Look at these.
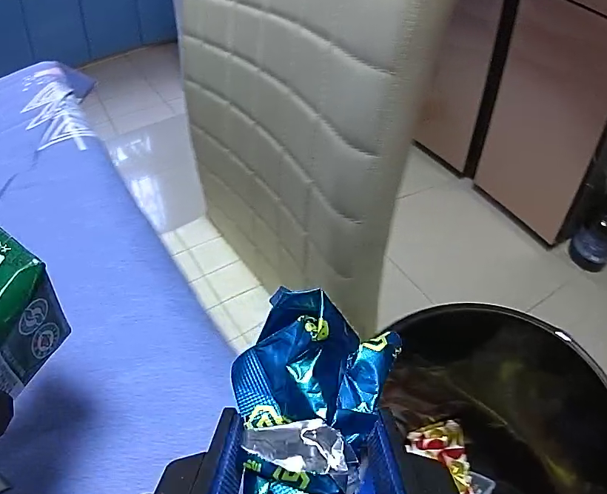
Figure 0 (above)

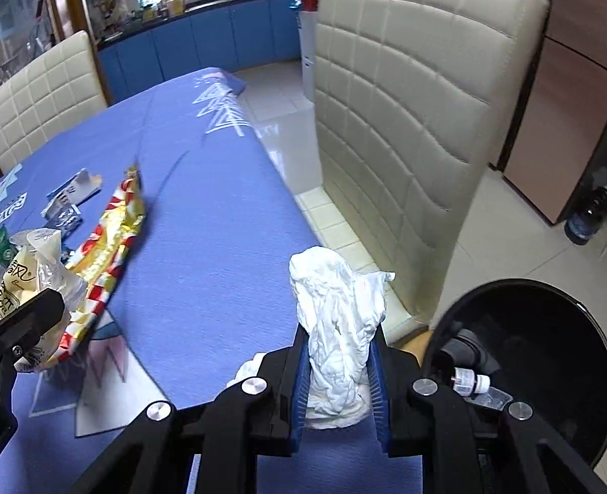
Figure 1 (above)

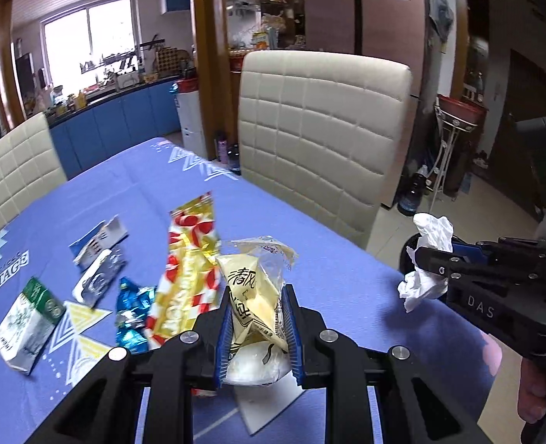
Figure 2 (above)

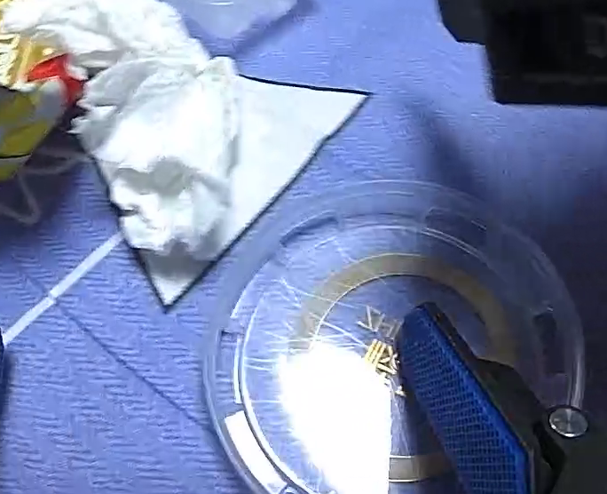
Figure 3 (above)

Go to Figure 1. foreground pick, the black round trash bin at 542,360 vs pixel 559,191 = black round trash bin at 542,360
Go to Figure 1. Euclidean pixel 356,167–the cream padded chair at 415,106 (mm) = 207
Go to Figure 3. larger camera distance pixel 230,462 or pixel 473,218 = pixel 473,218
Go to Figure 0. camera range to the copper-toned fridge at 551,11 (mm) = 1042
